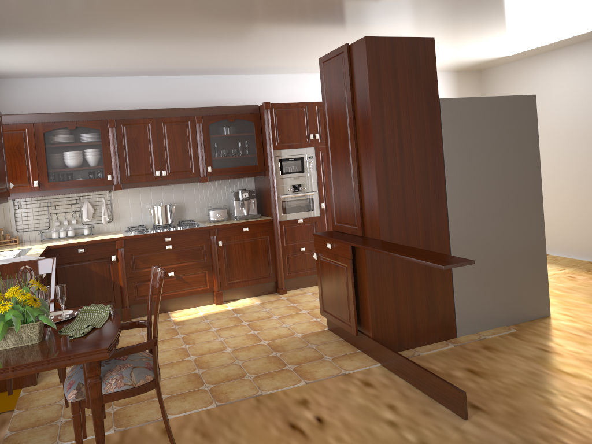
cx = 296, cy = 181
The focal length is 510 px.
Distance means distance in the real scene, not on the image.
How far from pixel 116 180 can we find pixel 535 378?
3886 millimetres

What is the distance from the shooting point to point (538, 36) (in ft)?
17.0

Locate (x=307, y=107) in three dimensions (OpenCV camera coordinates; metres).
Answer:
(0.13, -0.80, 5.59)

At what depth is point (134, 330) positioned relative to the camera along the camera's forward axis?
458 centimetres

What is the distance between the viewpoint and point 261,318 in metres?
4.61

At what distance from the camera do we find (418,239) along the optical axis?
3615 mm

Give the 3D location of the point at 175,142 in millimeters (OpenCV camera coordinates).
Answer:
(-1224, -392, 5191)

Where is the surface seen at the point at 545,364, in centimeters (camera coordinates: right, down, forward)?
(156, 114, 319)

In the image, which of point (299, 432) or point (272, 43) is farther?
point (272, 43)

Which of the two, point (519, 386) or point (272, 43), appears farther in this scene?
point (272, 43)

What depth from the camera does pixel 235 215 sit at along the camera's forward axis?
18.1 ft

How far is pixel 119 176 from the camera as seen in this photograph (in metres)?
4.98

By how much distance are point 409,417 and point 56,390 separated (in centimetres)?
230

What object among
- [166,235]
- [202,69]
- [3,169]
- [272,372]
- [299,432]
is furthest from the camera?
[202,69]

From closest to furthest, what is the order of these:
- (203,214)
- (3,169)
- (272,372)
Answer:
(272,372) < (3,169) < (203,214)

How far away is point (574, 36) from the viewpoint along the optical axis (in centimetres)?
533

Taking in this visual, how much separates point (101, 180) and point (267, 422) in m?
3.07

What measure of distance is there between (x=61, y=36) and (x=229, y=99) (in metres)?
2.32

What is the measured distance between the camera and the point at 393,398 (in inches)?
114

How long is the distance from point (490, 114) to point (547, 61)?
290 cm

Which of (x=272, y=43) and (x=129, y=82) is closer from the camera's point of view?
(x=272, y=43)

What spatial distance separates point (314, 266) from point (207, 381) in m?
2.44

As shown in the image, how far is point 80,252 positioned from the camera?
4762 mm
